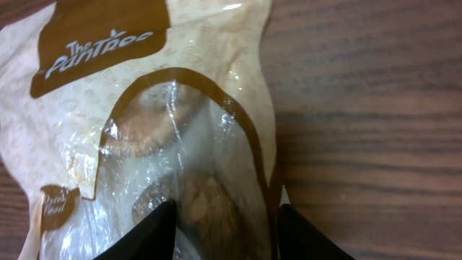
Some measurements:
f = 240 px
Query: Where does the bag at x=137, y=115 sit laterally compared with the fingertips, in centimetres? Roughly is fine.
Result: Maybe 4 centimetres to the left.
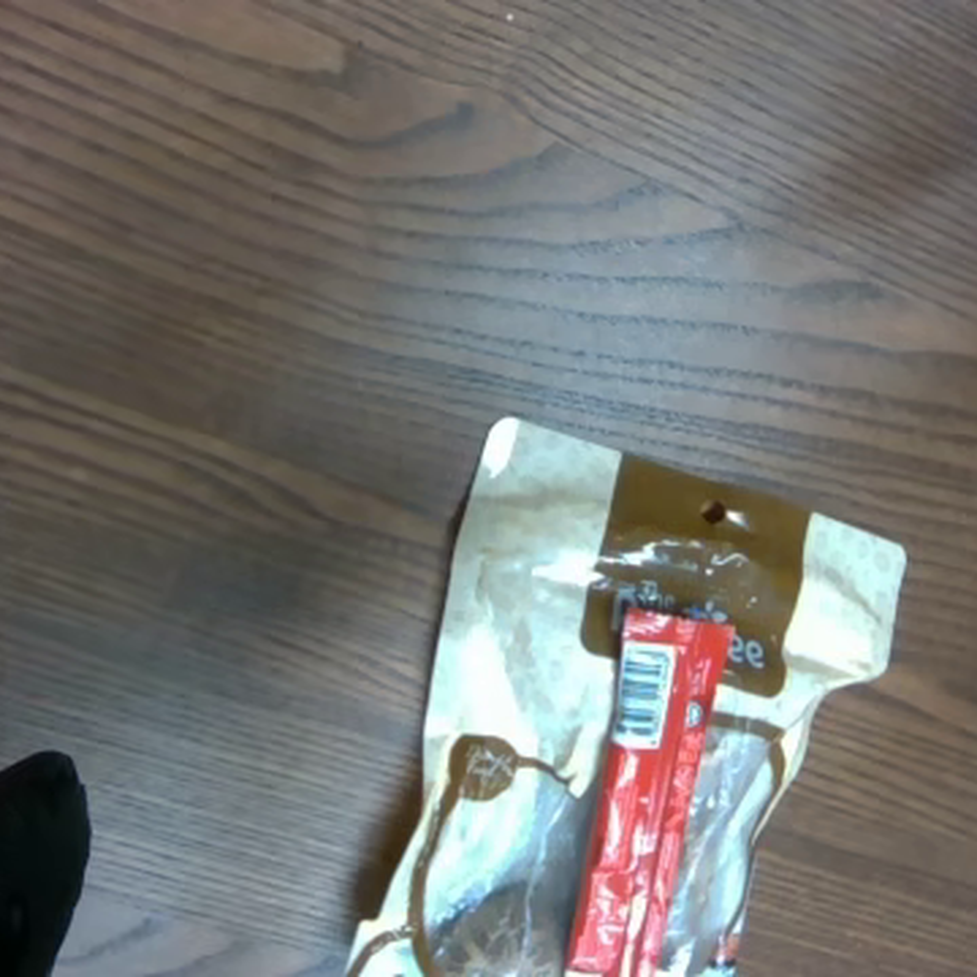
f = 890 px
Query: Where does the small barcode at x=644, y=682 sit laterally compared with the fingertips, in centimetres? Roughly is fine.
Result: Maybe 3 centimetres to the right.
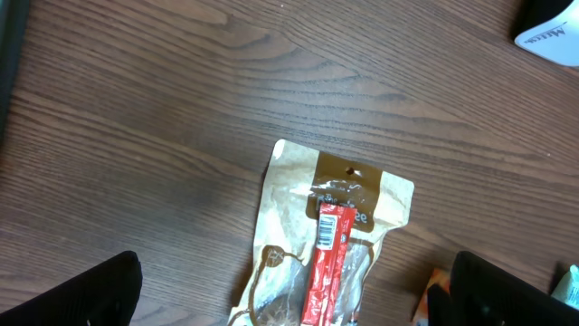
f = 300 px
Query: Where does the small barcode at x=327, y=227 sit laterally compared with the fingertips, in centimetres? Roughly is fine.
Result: Maybe 3 centimetres to the right.
